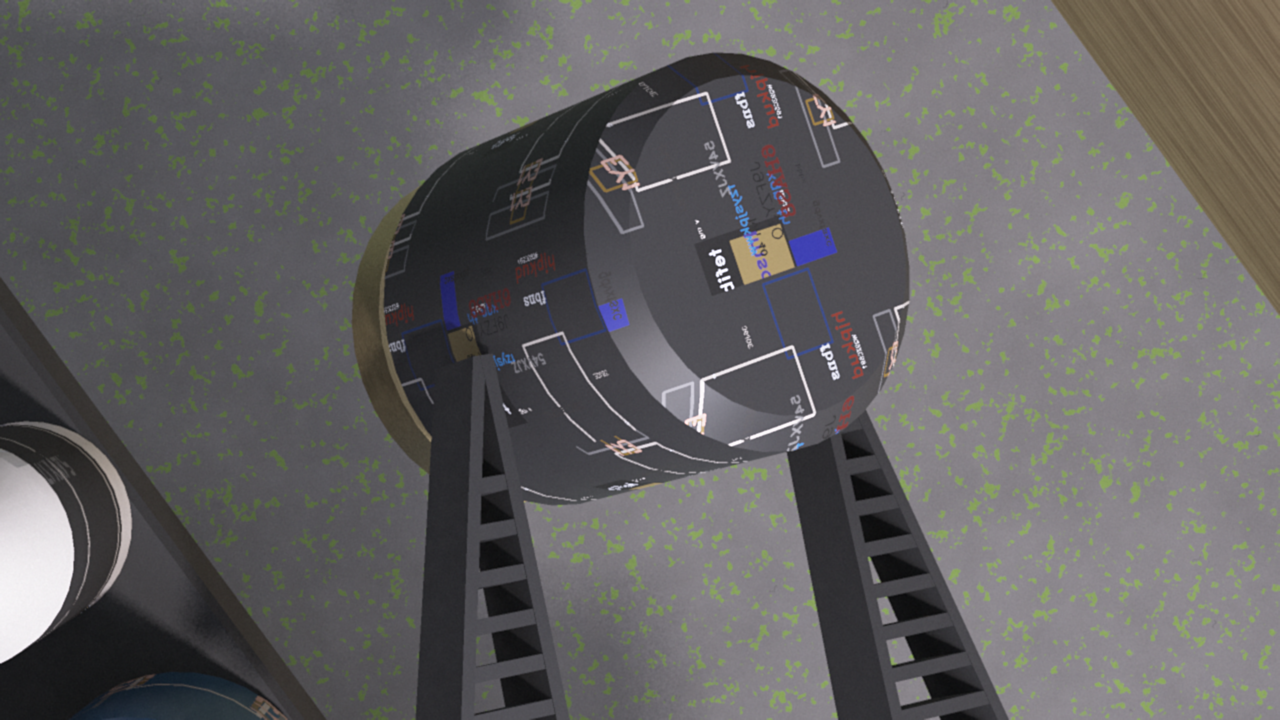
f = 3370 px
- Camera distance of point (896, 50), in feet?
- Approximately 4.7 feet.
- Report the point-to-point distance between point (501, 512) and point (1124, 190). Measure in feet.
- Approximately 2.7 feet.
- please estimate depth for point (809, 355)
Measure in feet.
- Approximately 2.1 feet.
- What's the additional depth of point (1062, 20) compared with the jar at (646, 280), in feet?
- Approximately 2.7 feet.
